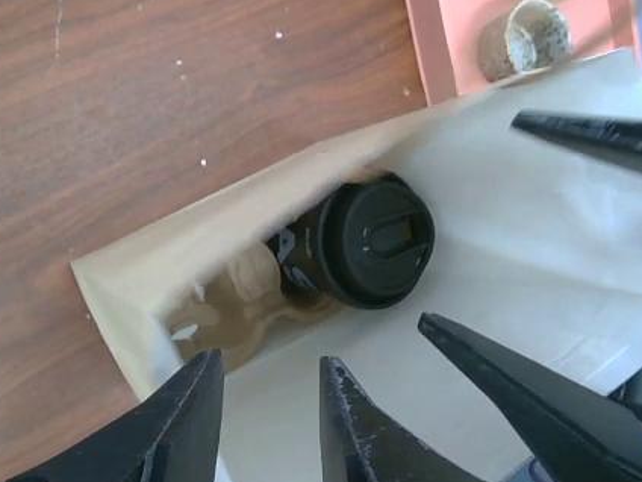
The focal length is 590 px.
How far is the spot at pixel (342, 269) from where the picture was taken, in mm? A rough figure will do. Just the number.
353
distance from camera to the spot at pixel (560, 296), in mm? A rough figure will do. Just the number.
296
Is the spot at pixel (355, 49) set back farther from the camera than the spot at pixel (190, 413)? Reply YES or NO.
YES
